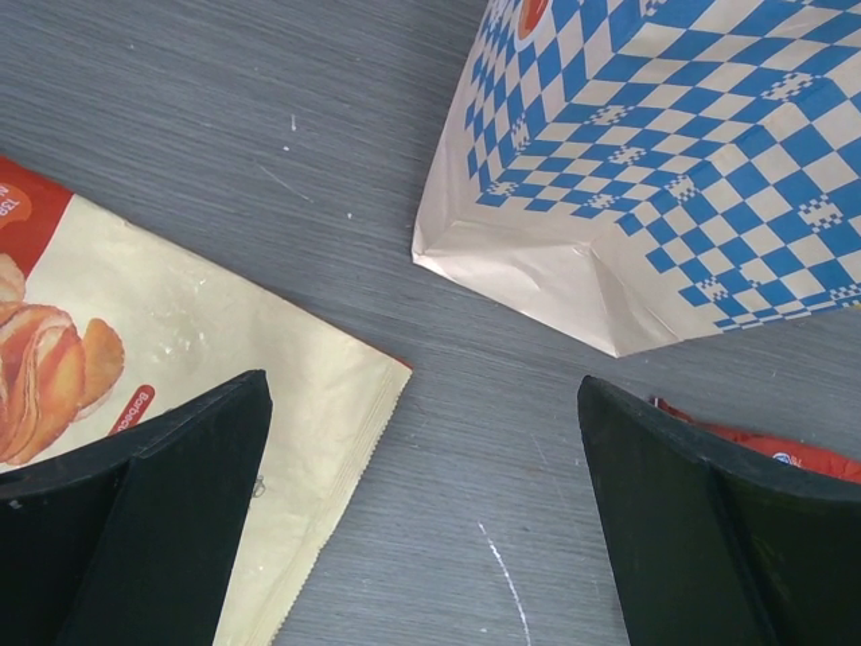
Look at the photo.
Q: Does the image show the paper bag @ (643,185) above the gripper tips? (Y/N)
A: Y
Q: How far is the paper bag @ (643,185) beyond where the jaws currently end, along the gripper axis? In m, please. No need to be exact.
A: 0.10
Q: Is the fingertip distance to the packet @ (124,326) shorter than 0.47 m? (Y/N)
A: Y
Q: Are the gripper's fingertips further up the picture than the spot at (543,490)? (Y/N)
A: Y
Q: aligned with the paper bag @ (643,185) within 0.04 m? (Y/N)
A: N
